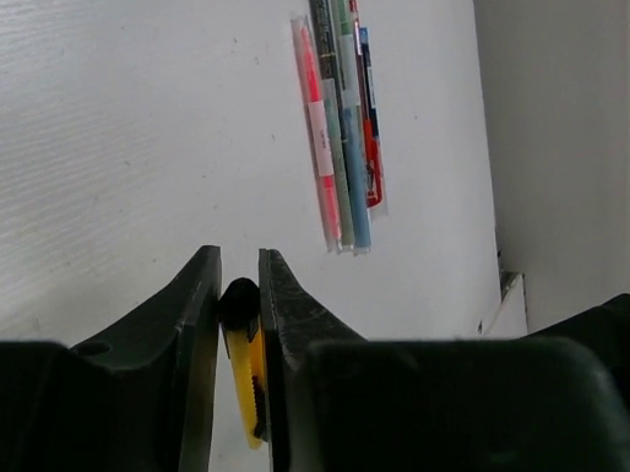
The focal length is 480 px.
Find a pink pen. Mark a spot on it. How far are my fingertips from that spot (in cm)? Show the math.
Where the fingertips would meet: at (239, 256), depth ~ 14.9 cm
Pink pen: at (302, 34), depth ~ 29.7 cm
Ahead = object depth - fingertip depth = 29.7 - 14.9 = 14.8 cm
Right of the fingertips ~ 3.3 cm
Down from the fingertips ~ -12.1 cm
Total distance = sqrt(ahead**2 + right**2 + down**2) = sqrt(14.8**2 + 3.3**2 + (-12.1)**2) = 19.4 cm
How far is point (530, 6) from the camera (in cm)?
55.2
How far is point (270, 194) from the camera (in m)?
0.284
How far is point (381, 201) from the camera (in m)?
0.382
